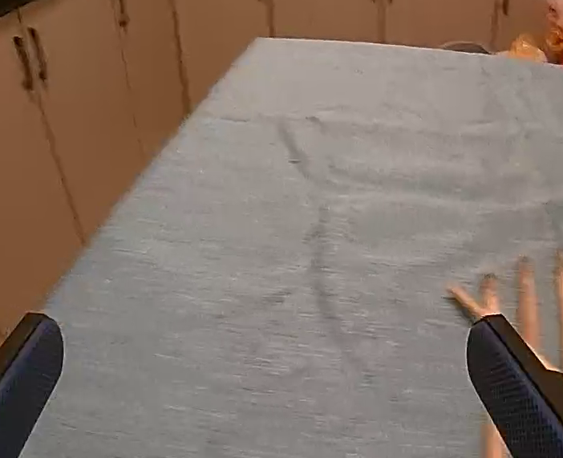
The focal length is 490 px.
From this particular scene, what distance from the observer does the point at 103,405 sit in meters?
0.218

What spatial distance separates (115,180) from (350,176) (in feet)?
3.925

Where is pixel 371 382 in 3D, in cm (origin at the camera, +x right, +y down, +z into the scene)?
(4.4, 7.5, 22.9)

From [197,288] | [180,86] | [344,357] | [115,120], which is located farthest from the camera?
[180,86]

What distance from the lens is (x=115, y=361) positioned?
0.239 meters

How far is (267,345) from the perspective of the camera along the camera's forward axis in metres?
0.248

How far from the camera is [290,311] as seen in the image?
26.6 centimetres

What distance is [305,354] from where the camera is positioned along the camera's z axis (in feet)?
0.799

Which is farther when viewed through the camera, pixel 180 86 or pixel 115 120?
pixel 180 86

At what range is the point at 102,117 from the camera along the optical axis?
1.288 m

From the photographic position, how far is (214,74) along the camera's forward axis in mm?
1714

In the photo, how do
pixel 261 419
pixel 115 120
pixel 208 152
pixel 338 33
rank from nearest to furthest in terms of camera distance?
1. pixel 261 419
2. pixel 208 152
3. pixel 115 120
4. pixel 338 33

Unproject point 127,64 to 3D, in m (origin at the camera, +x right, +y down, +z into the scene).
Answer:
(-0.460, -0.484, 1.357)

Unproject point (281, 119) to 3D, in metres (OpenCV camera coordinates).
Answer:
(0.000, -0.098, 0.436)

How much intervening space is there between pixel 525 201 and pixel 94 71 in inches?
46.56

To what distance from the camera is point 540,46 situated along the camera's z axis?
1347mm

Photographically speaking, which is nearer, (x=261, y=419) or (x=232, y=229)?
(x=261, y=419)

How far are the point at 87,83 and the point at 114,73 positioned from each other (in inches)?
5.57

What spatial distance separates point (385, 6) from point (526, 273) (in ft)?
4.445

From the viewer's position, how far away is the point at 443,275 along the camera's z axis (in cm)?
28.2

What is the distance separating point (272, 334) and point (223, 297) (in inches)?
1.51

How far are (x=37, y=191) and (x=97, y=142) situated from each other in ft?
0.910

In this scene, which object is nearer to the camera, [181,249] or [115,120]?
[181,249]
